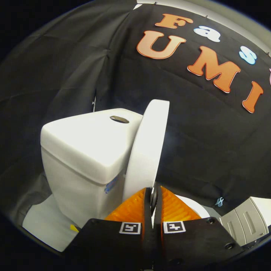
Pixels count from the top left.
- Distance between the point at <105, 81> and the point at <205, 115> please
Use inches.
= 40.2
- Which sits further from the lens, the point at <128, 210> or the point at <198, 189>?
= point at <198, 189>
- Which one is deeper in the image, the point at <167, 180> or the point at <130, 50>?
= point at <167, 180>
